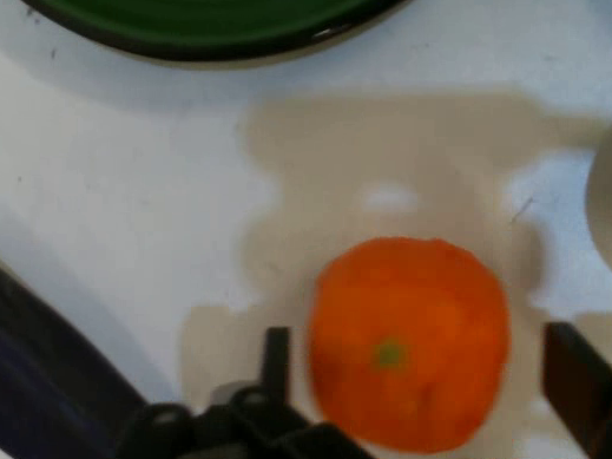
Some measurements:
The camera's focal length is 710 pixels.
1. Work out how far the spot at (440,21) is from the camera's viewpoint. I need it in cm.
23.5
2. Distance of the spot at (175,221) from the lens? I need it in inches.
10.2
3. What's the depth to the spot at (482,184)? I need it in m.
0.236
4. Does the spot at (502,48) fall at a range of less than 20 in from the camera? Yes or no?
Yes
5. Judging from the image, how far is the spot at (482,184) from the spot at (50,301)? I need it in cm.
16.6
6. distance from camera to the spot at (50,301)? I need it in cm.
27.2
